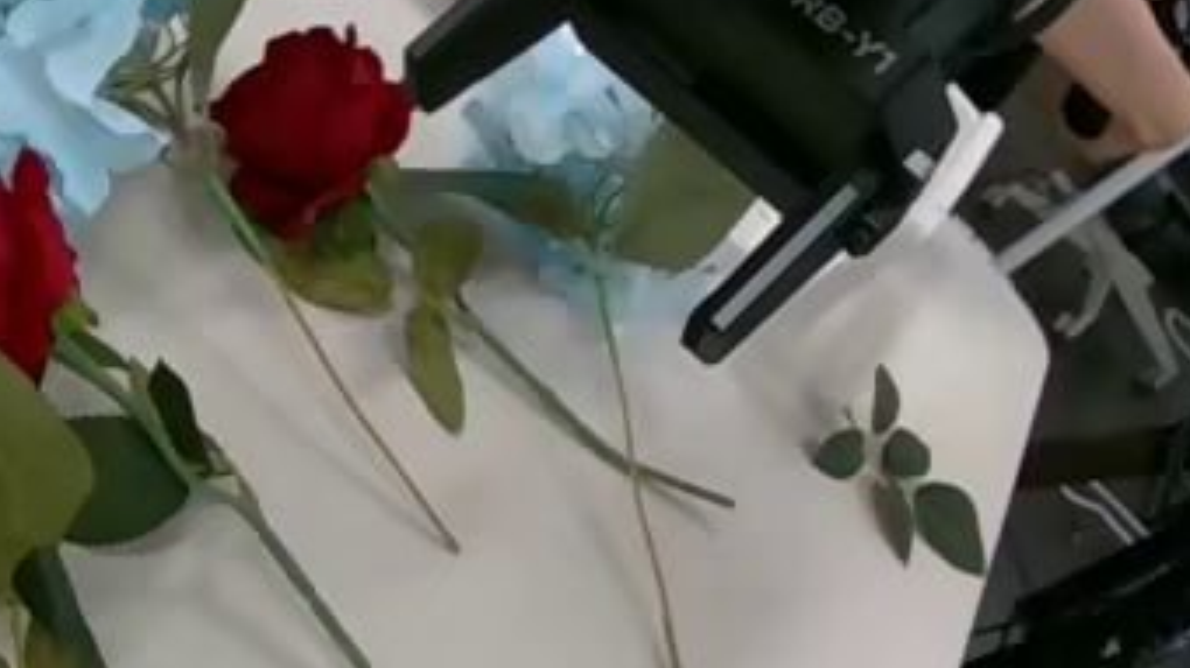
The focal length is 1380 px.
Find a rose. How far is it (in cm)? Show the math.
Position in the image: (309, 124)
Edges: (235, 196), (373, 58)
Size in the image = sqrt((373 - 235)^2 + (196 - 58)^2) = 195 px
True size ≈ 8.1 cm
Distance from the camera = focal length * true size / size in the image = 1380 * 8.1 / 195 = 57.3 cm
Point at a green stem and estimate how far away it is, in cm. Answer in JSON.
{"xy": [85, 365], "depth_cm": 43.7}
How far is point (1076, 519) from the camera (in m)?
3.002
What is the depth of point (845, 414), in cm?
83.6
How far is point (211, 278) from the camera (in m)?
0.550
